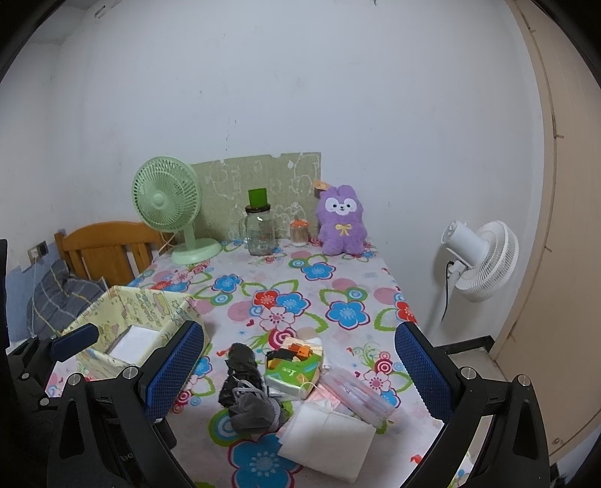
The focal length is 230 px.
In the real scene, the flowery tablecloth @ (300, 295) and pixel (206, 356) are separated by 22.7 centimeters, point to point.
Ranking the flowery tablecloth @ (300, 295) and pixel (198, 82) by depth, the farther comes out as pixel (198, 82).
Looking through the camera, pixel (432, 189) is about 69.2 centimeters away.
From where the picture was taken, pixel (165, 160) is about 48.5 centimeters away.
